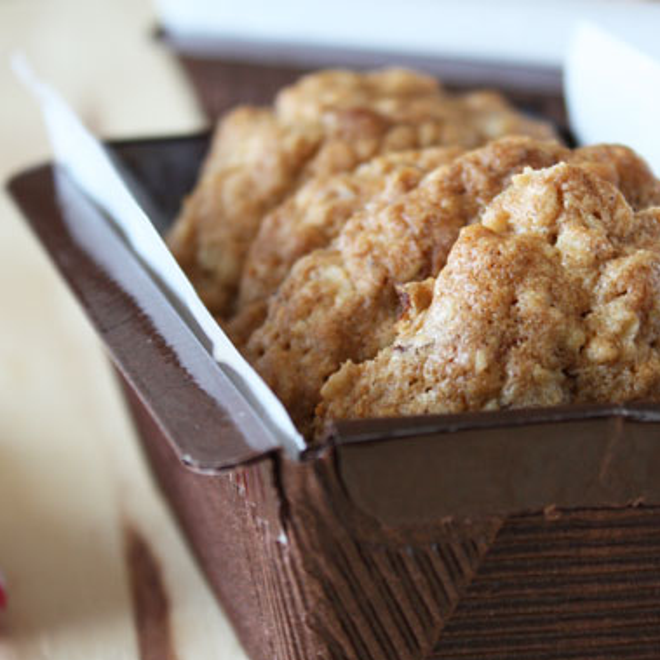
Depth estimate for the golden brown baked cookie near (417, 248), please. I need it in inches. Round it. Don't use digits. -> nine inches
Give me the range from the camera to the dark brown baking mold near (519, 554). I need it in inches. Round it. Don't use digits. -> eight inches
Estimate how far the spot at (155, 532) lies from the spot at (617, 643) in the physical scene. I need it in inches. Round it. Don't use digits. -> four inches
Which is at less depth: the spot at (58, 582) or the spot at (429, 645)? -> the spot at (429, 645)
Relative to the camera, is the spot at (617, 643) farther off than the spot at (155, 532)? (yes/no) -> no
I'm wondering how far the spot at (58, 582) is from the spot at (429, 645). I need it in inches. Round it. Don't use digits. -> three inches
